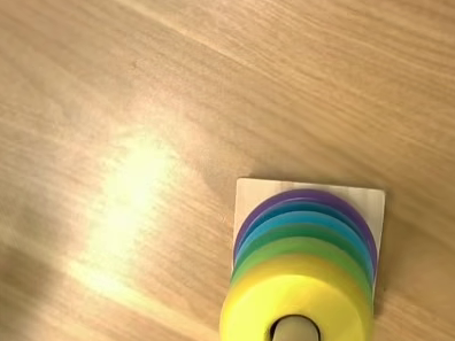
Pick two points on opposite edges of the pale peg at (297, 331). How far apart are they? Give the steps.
Physical size ≈ 1.5 cm
Endpoints: (273, 329), (319, 333)
Size in pixels = √((319 − 273)² + (333 − 329)²) = 46 px
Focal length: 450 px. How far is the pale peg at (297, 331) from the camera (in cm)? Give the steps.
Distance from the camera = focal length × physical size ÷ size in pixels = 450 × 1.5 ÷ 46 = 14.7 cm
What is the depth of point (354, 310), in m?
0.149
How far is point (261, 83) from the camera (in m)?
0.258
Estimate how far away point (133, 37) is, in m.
0.258
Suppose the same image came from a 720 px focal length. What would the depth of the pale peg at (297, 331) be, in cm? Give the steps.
Distance from the camera = focal length × physical size ÷ size in pixels = 720 × 1.5 ÷ 46 = 23.5 cm
